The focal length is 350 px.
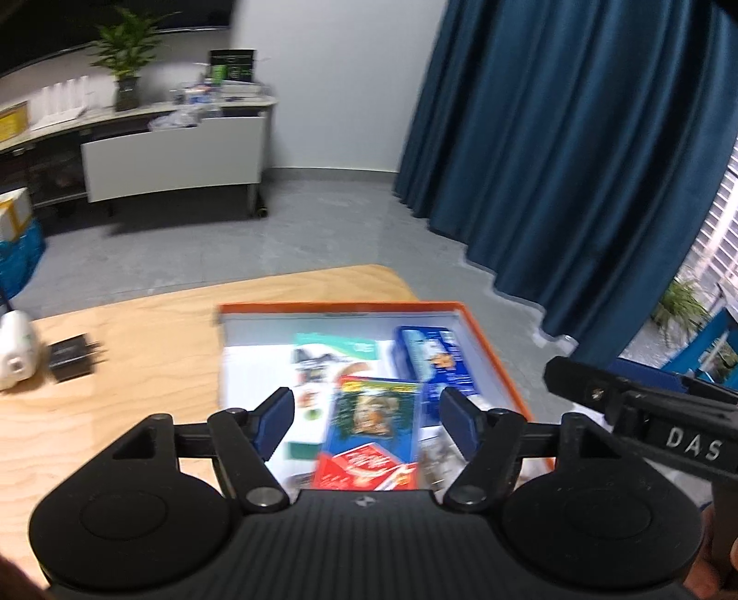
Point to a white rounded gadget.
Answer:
[16,350]

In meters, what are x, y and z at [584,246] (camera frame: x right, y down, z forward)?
(0.685, -0.215, 0.919)

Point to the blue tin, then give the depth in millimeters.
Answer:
[433, 364], 291 millimeters

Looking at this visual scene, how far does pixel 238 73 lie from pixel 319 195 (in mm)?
699

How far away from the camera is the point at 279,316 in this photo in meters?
0.29

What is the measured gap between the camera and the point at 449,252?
4.557 ft

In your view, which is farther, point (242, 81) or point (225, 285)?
point (242, 81)

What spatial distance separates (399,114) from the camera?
1.55 meters

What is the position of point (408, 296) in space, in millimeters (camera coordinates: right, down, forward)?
(51, -23, 424)

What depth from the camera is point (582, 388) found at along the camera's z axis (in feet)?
0.43

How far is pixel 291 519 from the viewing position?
52 millimetres

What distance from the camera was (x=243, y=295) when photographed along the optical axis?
0.36 metres

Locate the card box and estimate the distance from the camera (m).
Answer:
(371, 438), 0.203 m

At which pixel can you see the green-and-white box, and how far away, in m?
(336,350), 0.280 m

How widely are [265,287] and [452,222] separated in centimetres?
121.6

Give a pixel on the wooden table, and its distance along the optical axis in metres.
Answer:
(138, 369), 0.259 metres

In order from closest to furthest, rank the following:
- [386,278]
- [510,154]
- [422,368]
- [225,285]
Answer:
[422,368] < [225,285] < [386,278] < [510,154]

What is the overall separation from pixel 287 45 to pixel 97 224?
1.10m

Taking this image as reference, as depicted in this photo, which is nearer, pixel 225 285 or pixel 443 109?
pixel 225 285

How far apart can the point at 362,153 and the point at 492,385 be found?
165.0cm

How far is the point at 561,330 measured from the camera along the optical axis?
3.453 ft

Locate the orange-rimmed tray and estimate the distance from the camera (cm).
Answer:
(470, 340), 32.2 cm

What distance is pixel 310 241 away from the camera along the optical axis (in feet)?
4.04
